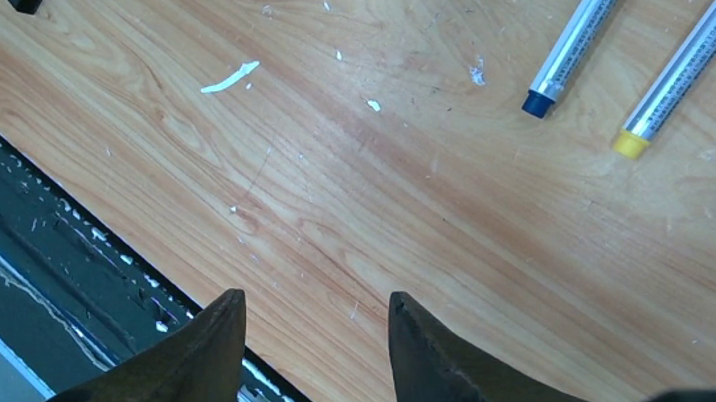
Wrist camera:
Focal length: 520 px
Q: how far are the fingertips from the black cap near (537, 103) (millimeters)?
114

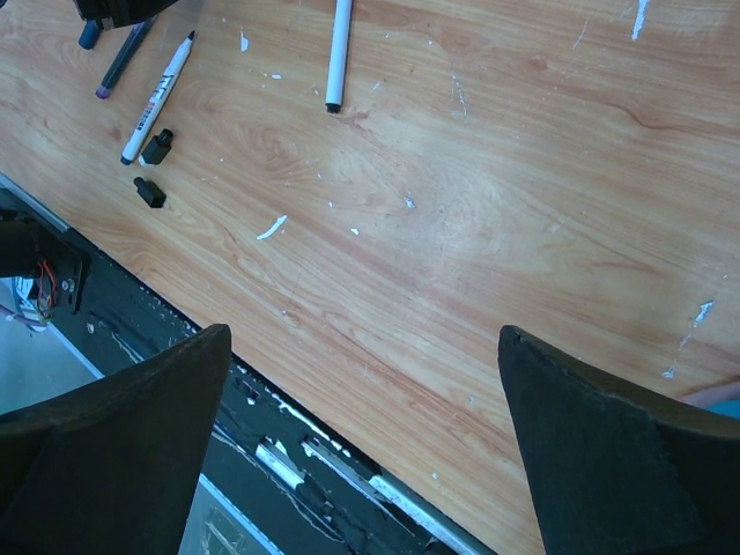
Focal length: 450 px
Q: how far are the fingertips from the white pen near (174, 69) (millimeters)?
317

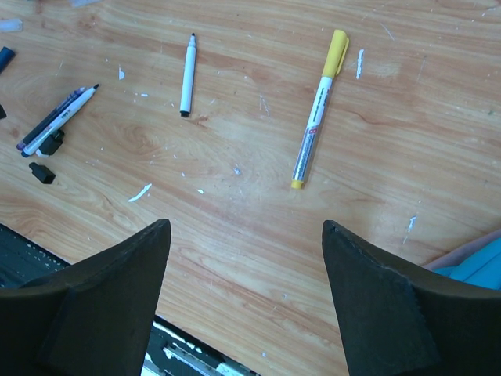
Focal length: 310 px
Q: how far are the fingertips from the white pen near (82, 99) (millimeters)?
295

